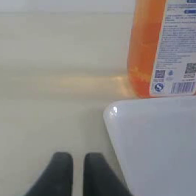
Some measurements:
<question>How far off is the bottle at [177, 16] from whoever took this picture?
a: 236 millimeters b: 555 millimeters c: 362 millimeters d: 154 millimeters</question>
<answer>c: 362 millimeters</answer>
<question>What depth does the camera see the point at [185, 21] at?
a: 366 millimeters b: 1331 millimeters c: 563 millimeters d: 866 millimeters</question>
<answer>a: 366 millimeters</answer>
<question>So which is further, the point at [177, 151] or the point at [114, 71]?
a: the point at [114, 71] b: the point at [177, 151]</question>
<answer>a: the point at [114, 71]</answer>
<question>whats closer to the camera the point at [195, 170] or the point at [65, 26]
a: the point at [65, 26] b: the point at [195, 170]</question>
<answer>b: the point at [195, 170]</answer>
